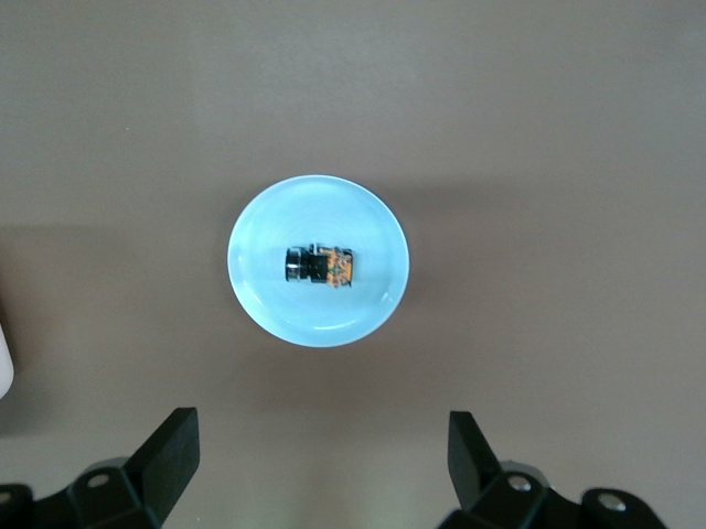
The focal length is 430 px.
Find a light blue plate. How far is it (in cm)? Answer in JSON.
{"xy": [322, 209], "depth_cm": 43.5}
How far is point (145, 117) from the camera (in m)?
0.407
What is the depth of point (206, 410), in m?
0.513
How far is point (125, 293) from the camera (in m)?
0.464
